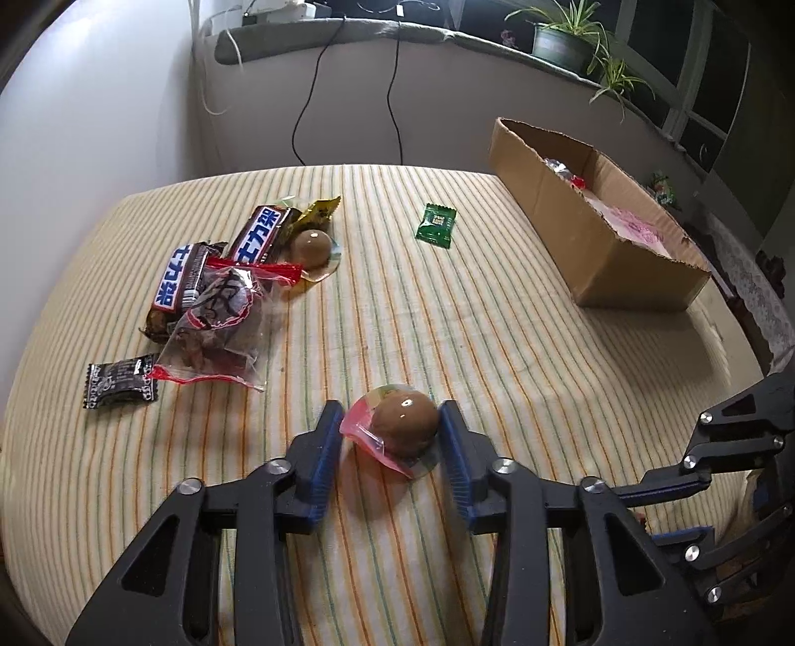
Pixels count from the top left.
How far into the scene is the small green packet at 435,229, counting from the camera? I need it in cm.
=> 20.9 cm
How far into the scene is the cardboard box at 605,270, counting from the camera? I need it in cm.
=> 16.2 cm
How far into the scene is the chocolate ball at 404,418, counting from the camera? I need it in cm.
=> 10.9 cm
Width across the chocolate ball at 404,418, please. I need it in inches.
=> 1.0 in
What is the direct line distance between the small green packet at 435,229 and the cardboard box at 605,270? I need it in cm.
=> 12.3 cm
